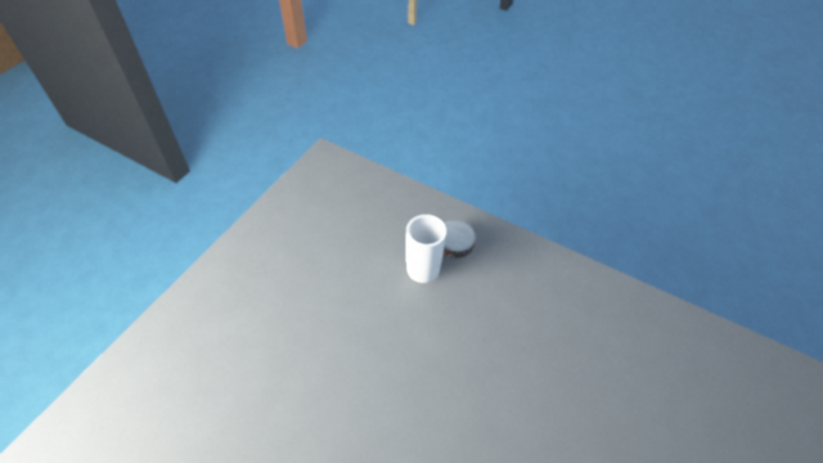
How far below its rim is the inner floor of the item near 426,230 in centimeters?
Roughly 13 centimetres.
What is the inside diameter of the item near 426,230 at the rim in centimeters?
Roughly 7 centimetres.
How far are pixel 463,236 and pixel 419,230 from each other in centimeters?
Roughly 12 centimetres.
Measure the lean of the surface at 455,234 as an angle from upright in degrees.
Roughly 90 degrees.
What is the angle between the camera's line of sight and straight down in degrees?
Roughly 37 degrees.
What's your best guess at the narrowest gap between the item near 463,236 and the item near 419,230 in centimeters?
Roughly 2 centimetres.
